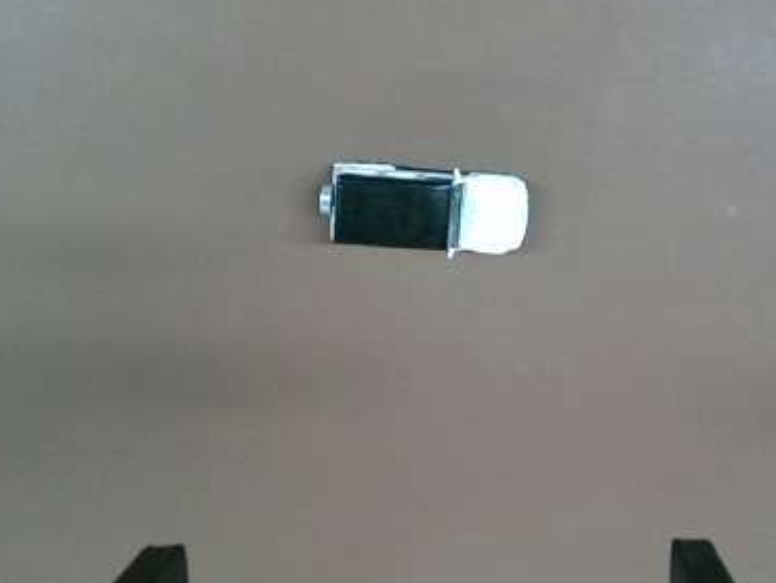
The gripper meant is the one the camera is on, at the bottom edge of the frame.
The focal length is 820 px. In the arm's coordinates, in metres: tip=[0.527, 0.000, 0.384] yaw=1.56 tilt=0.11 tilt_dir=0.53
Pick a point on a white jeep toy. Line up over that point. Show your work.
White jeep toy: at (432, 209)
Going straight down, the gripper lands at: (438, 249)
Gap right in the image: about -0.003 m
Gap up in the image: about 0.025 m
Image right, in the arm's axes = (cos(yaw), sin(yaw)) = (cos(1.56), sin(1.56)) = (0.011, 1.000)
Image up, in the arm's axes = (-sin(yaw), cos(yaw)) = (-1.000, 0.011)
Move = gap right * image right + gap up * image up = -0.003 * (0.011, 1.000) + 0.025 * (-1.000, 0.011) = (-0.025, -0.003) m
Goal = tip + move = (0.527, 0.000) + (-0.025, -0.003) = (0.502, -0.003) m
Length of the move = sqrt((-0.025)^2 + (-0.003)^2) = 0.025 m
Lined up before the move (within 0.02 m)? 0.025 >= 0.02, so no
